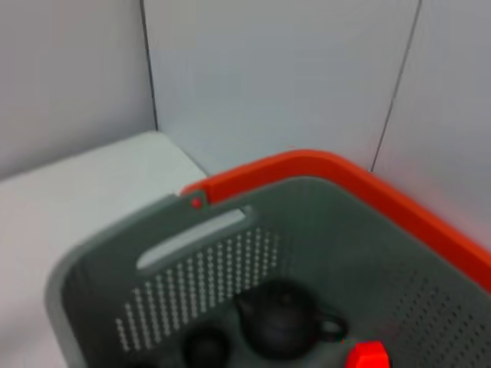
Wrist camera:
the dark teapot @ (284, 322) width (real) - 7.5 centimetres.
